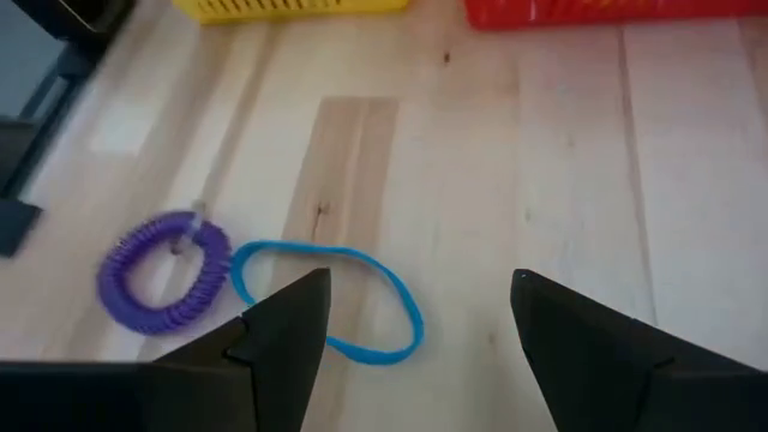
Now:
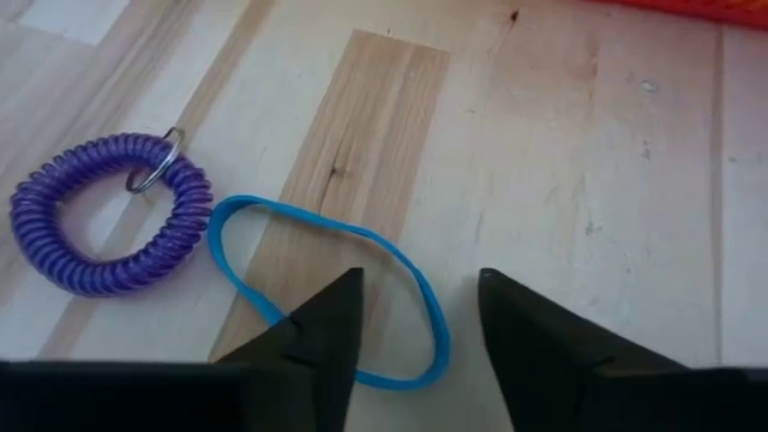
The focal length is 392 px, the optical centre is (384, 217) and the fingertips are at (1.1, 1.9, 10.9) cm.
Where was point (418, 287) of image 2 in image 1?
[394, 285]
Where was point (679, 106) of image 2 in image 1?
[592, 98]
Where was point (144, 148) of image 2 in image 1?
[180, 221]
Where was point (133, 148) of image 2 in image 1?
[172, 223]
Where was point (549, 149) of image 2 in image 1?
[487, 157]
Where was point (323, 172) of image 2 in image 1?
[312, 211]
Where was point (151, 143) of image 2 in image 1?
[184, 216]
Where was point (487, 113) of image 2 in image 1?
[434, 139]
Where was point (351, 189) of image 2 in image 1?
[334, 219]
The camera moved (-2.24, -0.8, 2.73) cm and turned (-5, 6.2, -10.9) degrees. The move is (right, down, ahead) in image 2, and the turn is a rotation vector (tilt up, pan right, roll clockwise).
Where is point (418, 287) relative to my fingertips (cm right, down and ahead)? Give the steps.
In image 1: (394, 285)
Lens distortion: small
With the camera's turn undone = (394, 285) rotated by (5, -6.2, 10.9) degrees = (342, 247)
Disparity in x = 342 - 418 = -76 px
Pixels from centre = 342 - 384 = -42 px
Depth = (focal length · move right - pixels from centre · move ahead) / disparity = (392 · (-2.24) - (-42) · 2.73) / (-76) = (-878.08 - (-114.66)) / (-76) = -763.42 / (-76) = 10.0 cm
Right of the camera = (x - centre x) · depth / focal length = (418 - 384) · 10.0 / 392 = 0.9 cm
Down from the camera = (y - centre y) · depth / focal length = (287 - 217) · 10.0 / 392 = 1.8 cm
Offset = (right, down, depth) - fingertips = (0.9, 1.8, 10.0) - (1.1, 1.9, 10.9) = (-0.2, -0.1, -0.9) cm
Between the fingers? yes
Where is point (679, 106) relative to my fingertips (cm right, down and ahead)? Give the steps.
In image 1: (592, 98)
Lens distortion: small
With the camera's turn undone = (592, 98) rotated by (5, -6.2, 10.9) degrees = (566, 104)
Disparity in x = 566 - 679 = -113 px
Pixels from centre = 566 - 384 = 182 px
Depth = (focal length · move right - pixels from centre · move ahead) / disparity = (392 · (-2.24) - 182 · 2.73) / (-113) = (-878.08 - 496.86) / (-113) = -1374.94 / (-113) = 12.2 cm
Right of the camera = (x - centre x) · depth / focal length = (679 - 384) · 12.2 / 392 = 9.2 cm
Down from the camera = (y - centre y) · depth / focal length = (106 - 217) · 12.2 / 392 = -3.5 cm
Offset = (right, down, depth) - fingertips = (9.2, -3.5, 12.2) - (1.1, 1.9, 10.9) = (8.1, -5.4, 1.3) cm
Between the fingers? no
